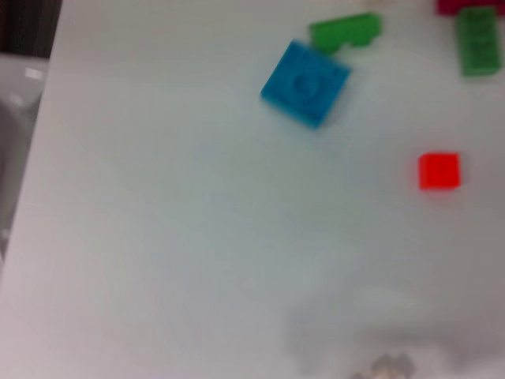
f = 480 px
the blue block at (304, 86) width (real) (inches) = 1.2
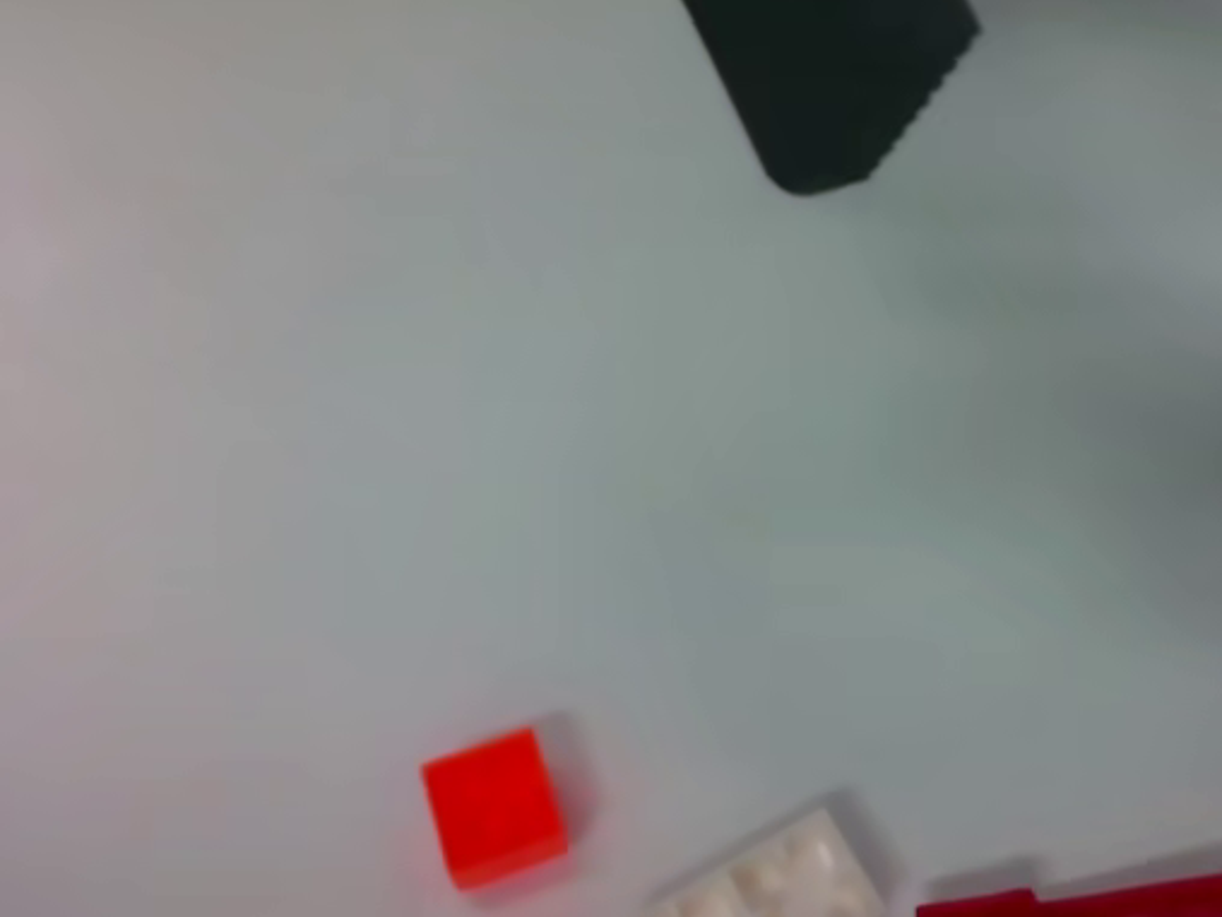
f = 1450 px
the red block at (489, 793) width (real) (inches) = 0.6
